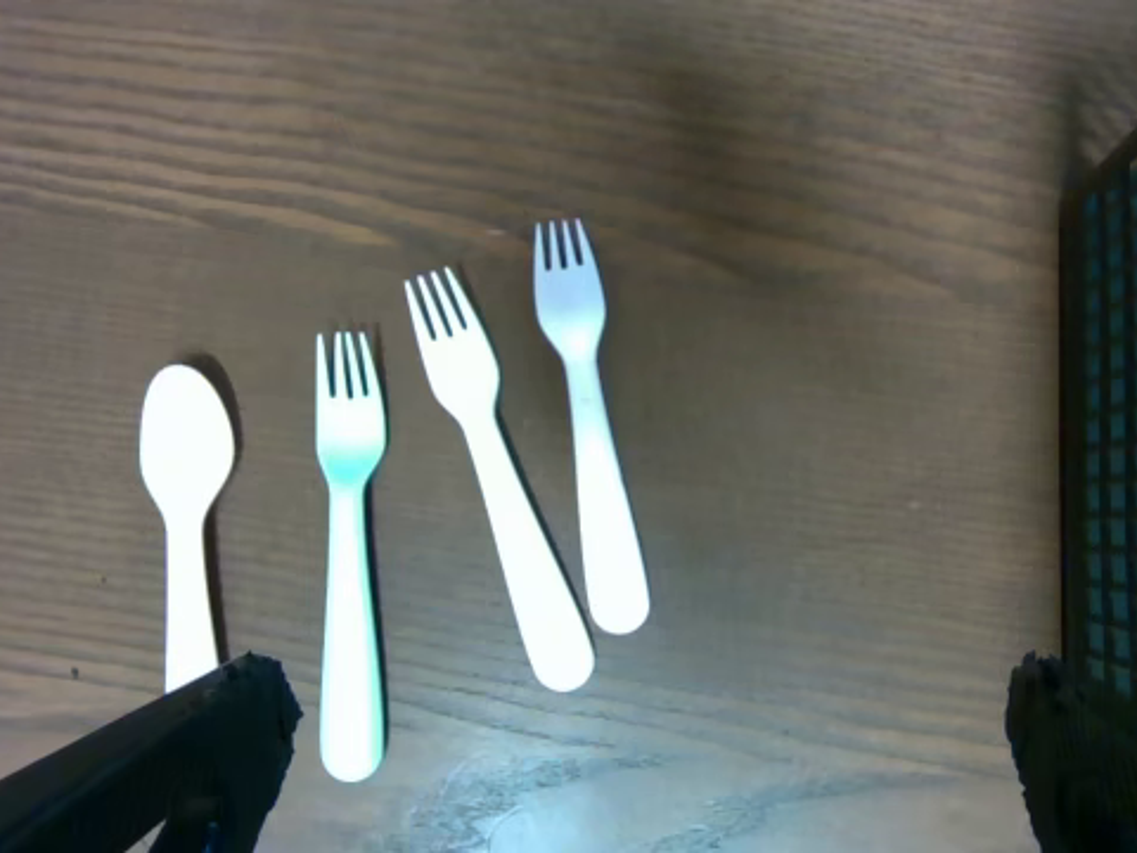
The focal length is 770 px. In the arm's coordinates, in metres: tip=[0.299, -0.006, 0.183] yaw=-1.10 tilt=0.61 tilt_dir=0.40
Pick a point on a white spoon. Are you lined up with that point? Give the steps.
White spoon: at (188, 425)
Going straight down, the gripper lands at: (616, 596)
Error right in the image ≈ -0.160 m
Error up in the image ≈ 0.061 m
Image right, in the arm's axes = (cos(yaw), sin(yaw)) = (cos(-1.10), sin(-1.10)) = (0.454, -0.891)
Image up, in the arm's axes = (-sin(yaw), cos(yaw)) = (0.891, 0.454)
Move = error right · image right + error up · image up = -0.160 · (0.454, -0.891) + 0.061 · (0.891, 0.454) = (-0.018, 0.170) m
Goal = tip + move = (0.299, -0.006) + (-0.018, 0.170) = (0.281, 0.164) m
Length of the move = √((-0.018)² + 0.170²) = 0.171 m
Lined up (within 0.02 m)? 0.171 ≥ 0.02, so no
